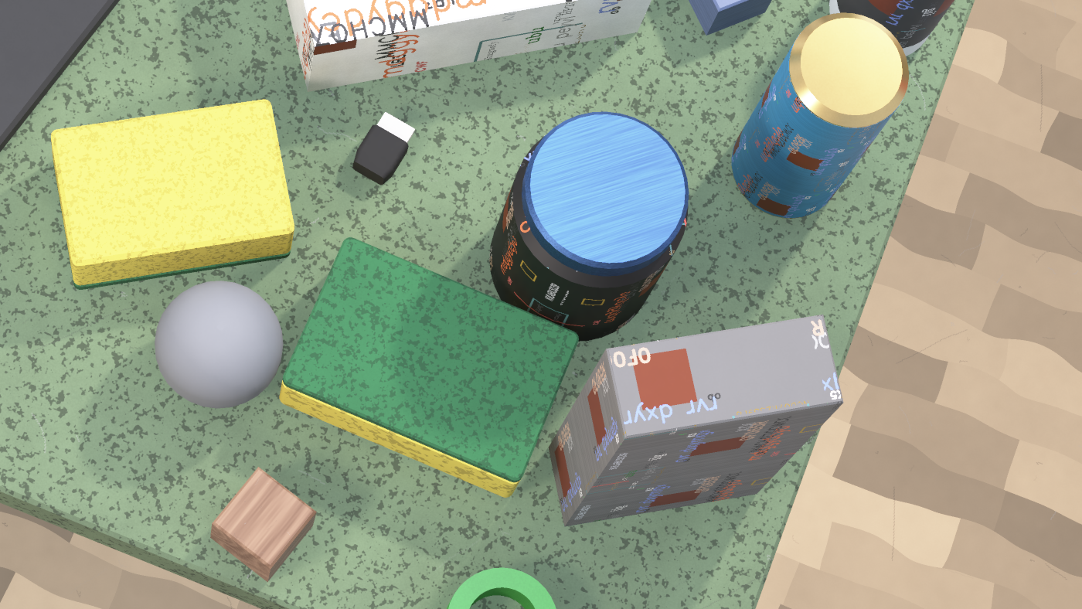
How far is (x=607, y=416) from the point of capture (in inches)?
44.68

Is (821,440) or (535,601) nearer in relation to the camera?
(535,601)

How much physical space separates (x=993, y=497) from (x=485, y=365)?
929 mm

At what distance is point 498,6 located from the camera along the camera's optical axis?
1.274 meters

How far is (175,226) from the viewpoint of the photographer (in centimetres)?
124.3

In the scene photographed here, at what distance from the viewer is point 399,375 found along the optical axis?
1240 millimetres

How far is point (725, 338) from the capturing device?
112.5 cm

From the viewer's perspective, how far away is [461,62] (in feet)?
4.340

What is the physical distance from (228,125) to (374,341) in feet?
0.391

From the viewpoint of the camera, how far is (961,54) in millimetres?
2194

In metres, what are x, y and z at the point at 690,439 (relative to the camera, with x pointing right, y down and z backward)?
(0.061, 0.055, -1.135)

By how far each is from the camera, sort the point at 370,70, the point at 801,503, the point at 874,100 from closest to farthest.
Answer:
the point at 874,100 → the point at 370,70 → the point at 801,503

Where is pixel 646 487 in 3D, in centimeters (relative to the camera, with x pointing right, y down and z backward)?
(4.6, 7.9, -121.6)

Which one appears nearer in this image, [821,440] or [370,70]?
[370,70]

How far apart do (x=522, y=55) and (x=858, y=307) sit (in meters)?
0.200

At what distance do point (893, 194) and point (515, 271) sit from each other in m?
0.206

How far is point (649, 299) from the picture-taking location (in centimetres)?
130.6
